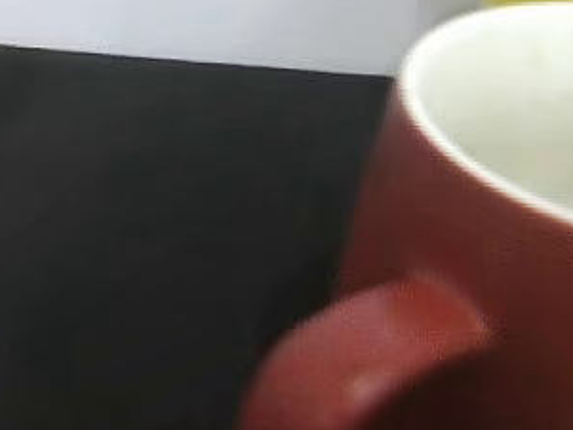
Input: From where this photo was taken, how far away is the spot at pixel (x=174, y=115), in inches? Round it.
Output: 12 in.
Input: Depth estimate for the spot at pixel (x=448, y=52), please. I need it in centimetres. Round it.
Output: 16 cm.
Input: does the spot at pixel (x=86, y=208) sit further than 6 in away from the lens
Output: Yep.
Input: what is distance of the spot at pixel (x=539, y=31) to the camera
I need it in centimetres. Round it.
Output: 17 cm.
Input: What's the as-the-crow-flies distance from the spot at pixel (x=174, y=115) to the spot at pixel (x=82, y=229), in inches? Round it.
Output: 3 in.
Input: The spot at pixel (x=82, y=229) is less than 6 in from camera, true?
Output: Nope.
